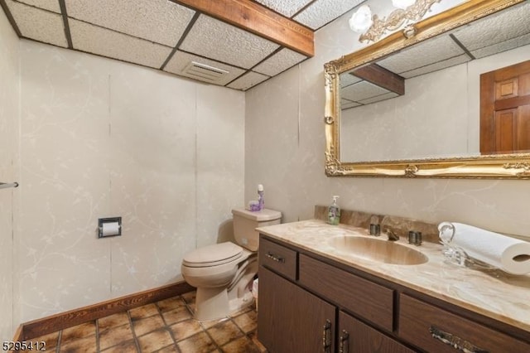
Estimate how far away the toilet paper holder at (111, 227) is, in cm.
185.1
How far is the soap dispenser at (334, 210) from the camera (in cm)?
152.7
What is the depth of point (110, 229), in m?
1.853
